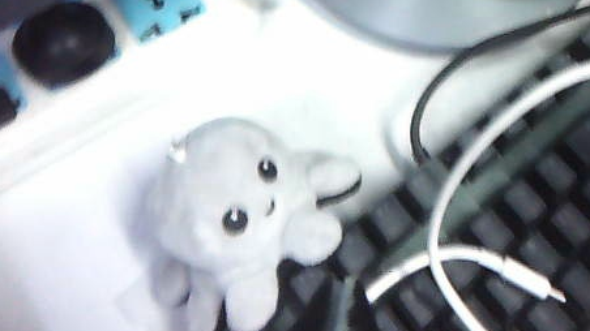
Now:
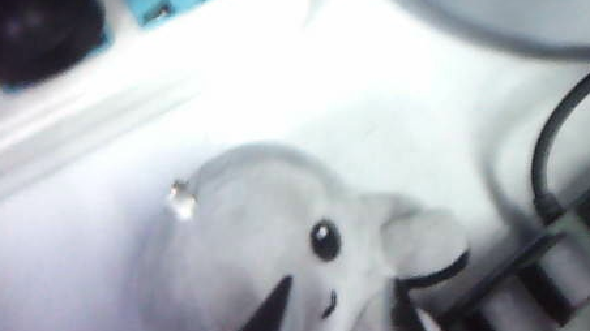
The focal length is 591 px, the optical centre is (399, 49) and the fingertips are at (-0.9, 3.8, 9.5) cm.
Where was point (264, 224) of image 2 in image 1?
[229, 161]
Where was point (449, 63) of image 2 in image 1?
[361, 61]
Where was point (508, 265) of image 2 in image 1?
[391, 190]
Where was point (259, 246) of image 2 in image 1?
[226, 173]
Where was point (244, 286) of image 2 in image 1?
[218, 196]
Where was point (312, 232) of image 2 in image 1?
[259, 165]
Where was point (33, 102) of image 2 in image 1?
[68, 97]
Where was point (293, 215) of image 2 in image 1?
[247, 154]
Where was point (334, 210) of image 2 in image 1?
[274, 153]
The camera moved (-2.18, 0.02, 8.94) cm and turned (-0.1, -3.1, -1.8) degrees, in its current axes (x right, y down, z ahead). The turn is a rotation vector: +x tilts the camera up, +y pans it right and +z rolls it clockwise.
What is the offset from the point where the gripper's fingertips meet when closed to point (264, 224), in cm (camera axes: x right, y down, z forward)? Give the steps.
Match in image 1: (229, 161)
Lens distortion: small
With the camera's turn undone = (229, 161) rotated by (0.1, 3.1, 1.8) degrees = (260, 154)
Disparity in y = 154 - 224 = -70 px
Pixels from centre = 154 - 49 = 105 px
Depth = (focal length · move down - pixels from centre · move ahead) / disparity = (591 · 0.02 - 105 · 8.94) / (-70) = (11.82 - 938.7) / (-70) = -926.88 / (-70) = 13.2 cm
Right of the camera = (x - centre x) · depth / focal length = (264 - 399) · 13.2 / 591 = -3.0 cm
Down from the camera = (y - centre y) · depth / focal length = (224 - 49) · 13.2 / 591 = 3.9 cm
From the fingertips = (right, down, depth) - fingertips = (-3.0, 3.9, 13.2) - (-0.9, 3.8, 9.5) = (-2.1, 0.1, 3.7) cm
Between the fingers? no
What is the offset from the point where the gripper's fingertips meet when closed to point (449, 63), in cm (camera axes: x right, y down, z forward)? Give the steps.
Match in image 1: (361, 61)
Lens distortion: small
With the camera's turn undone = (361, 61) rotated by (0.1, 3.1, 1.8) degrees = (393, 59)
Disparity in x = 393 - 449 = -56 px
Pixels from centre = 393 - 399 = -6 px
Depth = (focal length · move right - pixels from centre · move ahead) / disparity = (591 · (-2.18) - (-6) · 8.94) / (-56) = (-1288.38 - (-53.64)) / (-56) = -1234.74 / (-56) = 22.0 cm
Right of the camera = (x - centre x) · depth / focal length = (449 - 399) · 22.0 / 591 = 1.9 cm
Down from the camera = (y - centre y) · depth / focal length = (63 - 49) · 22.0 / 591 = 0.5 cm
From the fingertips = (right, down, depth) - fingertips = (1.9, 0.5, 22.0) - (-0.9, 3.8, 9.5) = (2.8, -3.3, 12.5) cm
Between the fingers? no
